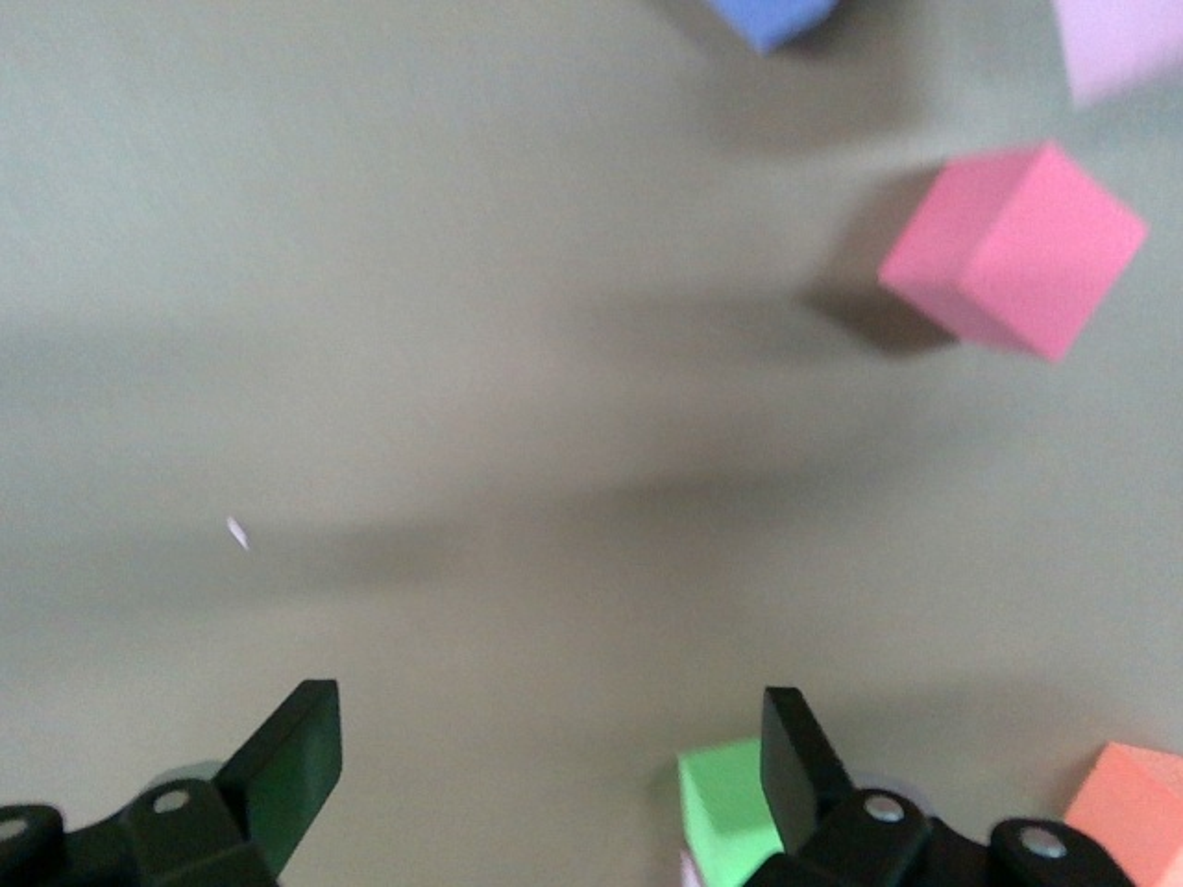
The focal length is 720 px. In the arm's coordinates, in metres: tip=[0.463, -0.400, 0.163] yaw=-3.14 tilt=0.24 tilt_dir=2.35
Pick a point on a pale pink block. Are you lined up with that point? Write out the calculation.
Pale pink block: pixel (1122, 45)
Spot straight below the gripper: (510, 494)
Error right in the image ~ 0.281 m
Error up in the image ~ 0.191 m
Image right, in the arm's axes = (cos(yaw), sin(yaw)) = (cos(-3.14), sin(-3.14)) = (-1.000, -0.002)
Image up, in the arm's axes = (-sin(yaw), cos(yaw)) = (0.002, -1.000)
Move = error right * image right + error up * image up = 0.281 * (-1.000, -0.002) + 0.191 * (0.002, -1.000) = (-0.281, -0.192) m
Target = tip + move = (0.463, -0.400) + (-0.281, -0.192) = (0.182, -0.592) m
Distance to move = sqrt((-0.281)**2 + (-0.192)**2) = 0.340 m
Lined up (within 0.02 m)? 0.340 >= 0.02, so no
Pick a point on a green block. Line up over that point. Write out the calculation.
Green block: pixel (729, 826)
Spot straight below the gripper: (510, 494)
Error right in the image ~ 0.092 m
Error up in the image ~ -0.154 m
Image right, in the arm's axes = (cos(yaw), sin(yaw)) = (cos(-3.14), sin(-3.14)) = (-1.000, -0.002)
Image up, in the arm's axes = (-sin(yaw), cos(yaw)) = (0.002, -1.000)
Move = error right * image right + error up * image up = 0.092 * (-1.000, -0.002) + (-0.154) * (0.002, -1.000) = (-0.092, 0.154) m
Target = tip + move = (0.463, -0.400) + (-0.092, 0.154) = (0.371, -0.246) m
Distance to move = sqrt((-0.092)**2 + 0.154**2) = 0.179 m
Lined up to begin with (within 0.02 m)? 0.179 >= 0.02, so no
